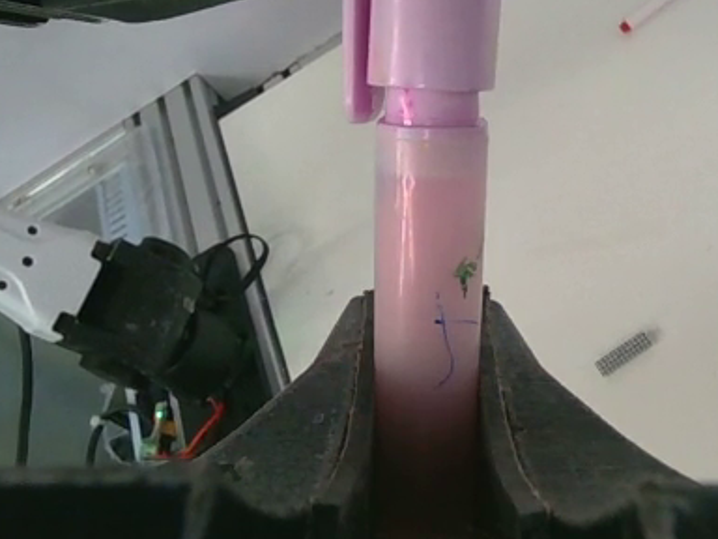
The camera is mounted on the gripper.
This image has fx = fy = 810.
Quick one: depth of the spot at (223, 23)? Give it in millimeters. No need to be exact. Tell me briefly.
I'd say 753 mm.
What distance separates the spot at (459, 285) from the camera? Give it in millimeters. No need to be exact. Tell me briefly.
102 mm or so.
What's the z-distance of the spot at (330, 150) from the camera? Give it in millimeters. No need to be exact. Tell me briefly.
It's 667 mm away.
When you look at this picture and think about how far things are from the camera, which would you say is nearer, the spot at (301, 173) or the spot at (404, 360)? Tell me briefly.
The spot at (404, 360) is closer.
